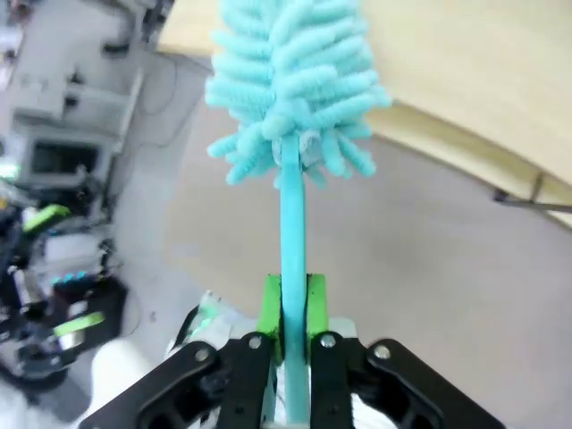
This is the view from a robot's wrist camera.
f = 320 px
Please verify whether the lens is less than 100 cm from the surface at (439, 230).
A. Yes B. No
A. Yes

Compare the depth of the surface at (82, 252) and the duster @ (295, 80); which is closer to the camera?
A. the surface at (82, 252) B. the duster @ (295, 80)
B. the duster @ (295, 80)

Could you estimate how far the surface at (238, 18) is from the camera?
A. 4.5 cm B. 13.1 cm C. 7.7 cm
B. 13.1 cm

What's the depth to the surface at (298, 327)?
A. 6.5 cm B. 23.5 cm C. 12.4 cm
C. 12.4 cm

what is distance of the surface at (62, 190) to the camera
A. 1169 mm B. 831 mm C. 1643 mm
C. 1643 mm

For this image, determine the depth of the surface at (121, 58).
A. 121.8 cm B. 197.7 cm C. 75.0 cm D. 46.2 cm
B. 197.7 cm

